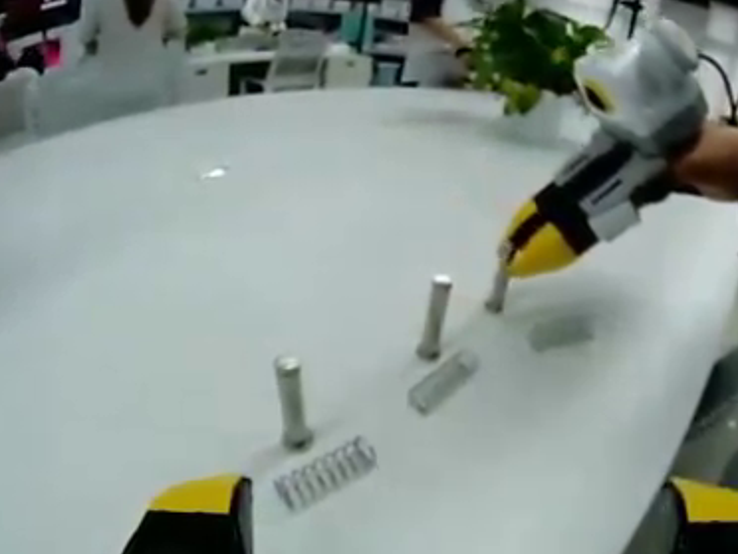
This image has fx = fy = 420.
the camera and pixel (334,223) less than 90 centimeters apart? yes
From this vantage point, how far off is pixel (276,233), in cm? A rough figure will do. 41 centimeters
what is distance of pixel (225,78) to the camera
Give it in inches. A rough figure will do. 96 inches
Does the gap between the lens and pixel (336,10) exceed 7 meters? no
